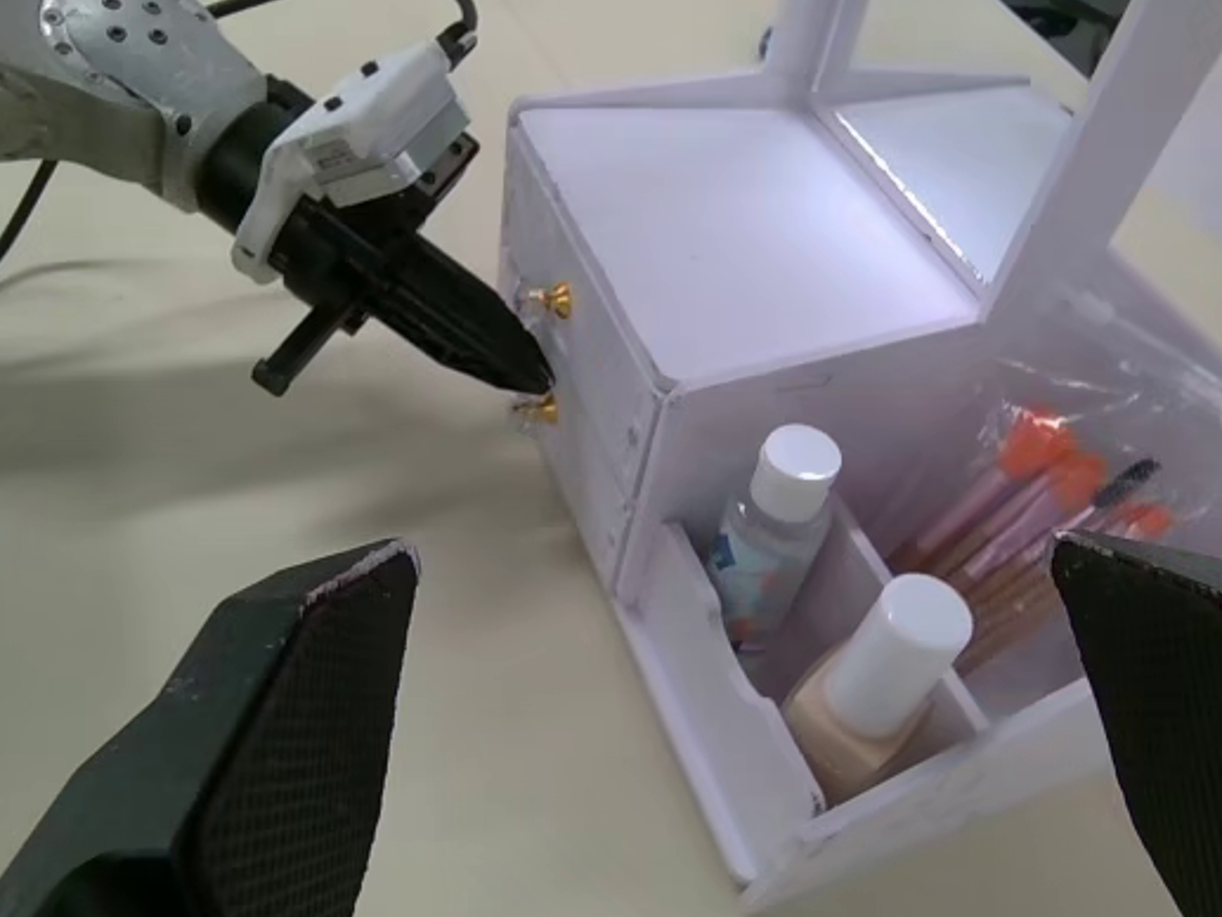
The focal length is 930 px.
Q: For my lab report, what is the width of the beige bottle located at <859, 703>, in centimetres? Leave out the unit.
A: 2.7
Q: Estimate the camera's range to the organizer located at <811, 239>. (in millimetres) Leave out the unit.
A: 326
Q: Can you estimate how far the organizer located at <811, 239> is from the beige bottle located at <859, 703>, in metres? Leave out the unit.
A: 0.165
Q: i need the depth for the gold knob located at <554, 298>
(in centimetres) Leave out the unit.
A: 32.3
